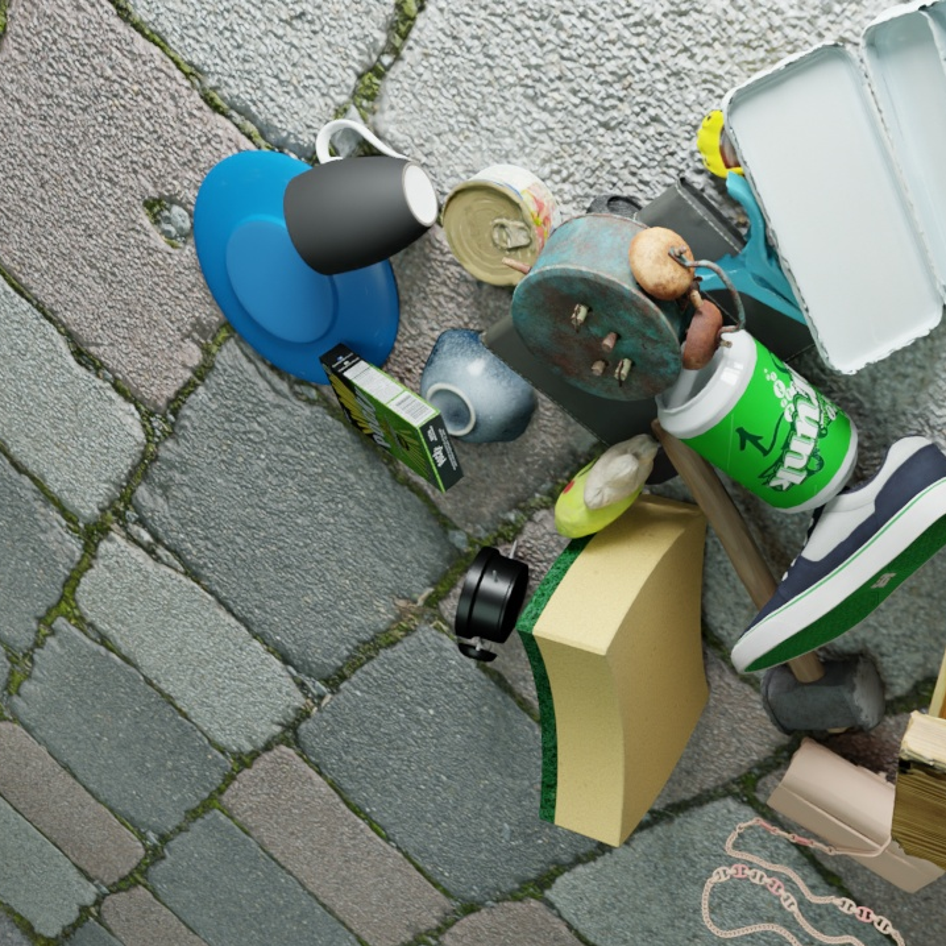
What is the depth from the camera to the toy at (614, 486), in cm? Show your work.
Edge pixels: (555, 526), (661, 446)
Physical span across the line of sight ≈ 10.2 cm
Span in pixels = sqrt((661 - 555)^2 + (526 - 446)^2) = 133 px
Focal length ≈ 1210 px
Distance from the camera = focal length * physical span / span in pixels = 1210 * 10.2 / 133 = 92.8 cm
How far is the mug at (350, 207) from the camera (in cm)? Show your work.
Edge pixels: (317, 136), (436, 222)
Physical span across the line of sight ≈ 11.6 cm
Span in pixels = sqrt((436 - 317)^2 + (222 - 136)^2) = 147 px
Distance from the camera = focal length * physical span / span in pixels = 1210 * 11.6 / 147 = 95.5 cm
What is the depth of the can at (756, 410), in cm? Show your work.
Edge pixels: (682, 371), (835, 496)
Physical span across the line of sight ≈ 14.1 cm
Span in pixels = sqrt((835 - 682)^2 + (496 - 371)^2) = 198 px
Distance from the camera = focal length * physical span / span in pixels = 1210 * 14.1 / 198 = 86.2 cm
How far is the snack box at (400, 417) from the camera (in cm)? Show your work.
Edge pixels: (321, 362), (460, 467)
Physical span across the line of sight ≈ 15.3 cm
Span in pixels = sqrt((460 - 321)^2 + (467 - 362)^2) = 174 px
Distance from the camera = focal length * physical span / span in pixels = 1210 * 15.3 / 174 = 106.4 cm
